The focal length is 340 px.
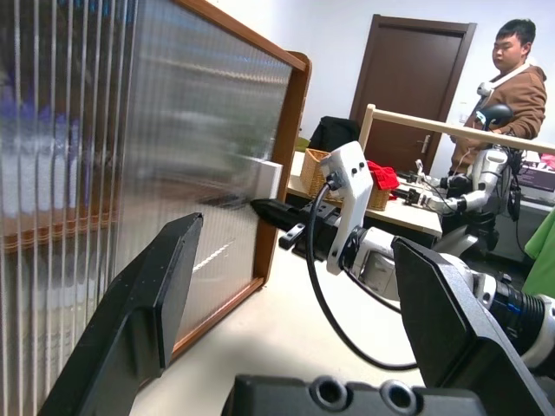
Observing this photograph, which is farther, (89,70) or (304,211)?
(304,211)

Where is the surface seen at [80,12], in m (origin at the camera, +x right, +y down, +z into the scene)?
(-0.092, -0.092, 0.156)

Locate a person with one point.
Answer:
(520, 61)

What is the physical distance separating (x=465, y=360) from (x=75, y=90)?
7.50 inches

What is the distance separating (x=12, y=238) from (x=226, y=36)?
0.194m

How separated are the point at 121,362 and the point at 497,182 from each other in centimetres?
161.1

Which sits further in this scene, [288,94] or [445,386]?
[288,94]

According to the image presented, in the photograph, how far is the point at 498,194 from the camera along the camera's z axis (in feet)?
4.668

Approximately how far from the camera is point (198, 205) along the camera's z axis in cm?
29.1

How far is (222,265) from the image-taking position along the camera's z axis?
36.6 centimetres

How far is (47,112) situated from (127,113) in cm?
4.5

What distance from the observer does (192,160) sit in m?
0.266

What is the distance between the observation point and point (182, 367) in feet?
1.093

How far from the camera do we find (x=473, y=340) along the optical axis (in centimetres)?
7.1

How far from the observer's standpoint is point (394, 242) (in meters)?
0.114

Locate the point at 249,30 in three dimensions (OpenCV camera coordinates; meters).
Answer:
(-0.023, -0.144, 0.271)

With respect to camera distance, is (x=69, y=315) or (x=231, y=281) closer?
(x=69, y=315)

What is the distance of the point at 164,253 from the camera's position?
0.264 feet
